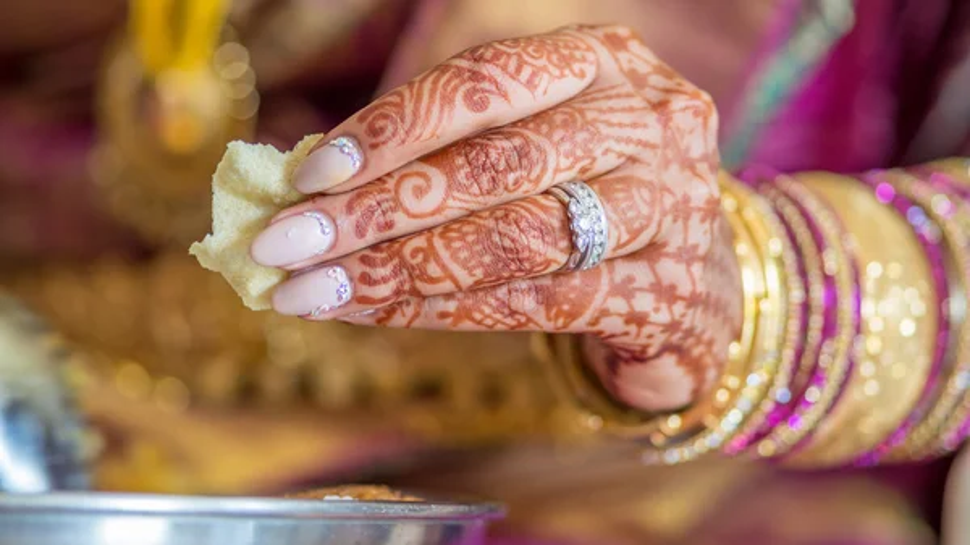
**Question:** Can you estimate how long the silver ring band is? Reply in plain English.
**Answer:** Somewhere around 1.9 cm.

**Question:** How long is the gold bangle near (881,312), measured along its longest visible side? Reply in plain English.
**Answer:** Maybe 6.6 cm.

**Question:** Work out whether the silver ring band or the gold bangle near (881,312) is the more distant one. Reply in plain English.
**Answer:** The gold bangle is further.

